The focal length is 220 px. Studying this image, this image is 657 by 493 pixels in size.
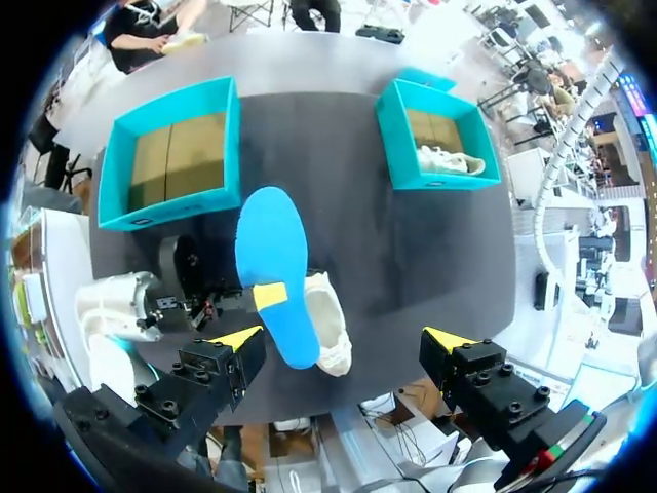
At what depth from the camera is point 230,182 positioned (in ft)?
1.19

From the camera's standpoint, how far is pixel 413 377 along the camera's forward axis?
630 mm

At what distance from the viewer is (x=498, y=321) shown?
0.76 meters

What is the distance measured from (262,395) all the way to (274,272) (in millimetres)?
485

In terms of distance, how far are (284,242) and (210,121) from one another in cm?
48.7

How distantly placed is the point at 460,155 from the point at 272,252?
60.0cm

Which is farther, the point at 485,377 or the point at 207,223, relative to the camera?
the point at 207,223

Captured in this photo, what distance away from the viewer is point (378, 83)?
1.18m

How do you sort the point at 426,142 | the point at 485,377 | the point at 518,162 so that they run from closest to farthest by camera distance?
the point at 485,377 < the point at 426,142 < the point at 518,162

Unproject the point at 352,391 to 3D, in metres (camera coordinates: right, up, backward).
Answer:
(0.028, -0.430, -0.568)

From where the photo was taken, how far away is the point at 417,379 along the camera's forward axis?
636mm

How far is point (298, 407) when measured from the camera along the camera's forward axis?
52.1cm

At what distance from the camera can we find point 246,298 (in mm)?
212

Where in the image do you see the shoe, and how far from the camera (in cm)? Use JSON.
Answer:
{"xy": [331, 327], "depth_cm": 45.5}

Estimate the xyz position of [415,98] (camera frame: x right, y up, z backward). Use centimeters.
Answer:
(22.8, 49.1, -53.1)

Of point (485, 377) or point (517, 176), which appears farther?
point (517, 176)

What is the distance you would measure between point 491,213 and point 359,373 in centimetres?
77.3

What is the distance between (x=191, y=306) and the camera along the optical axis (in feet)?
0.59

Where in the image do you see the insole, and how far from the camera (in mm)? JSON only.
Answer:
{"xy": [270, 268], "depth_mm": 244}
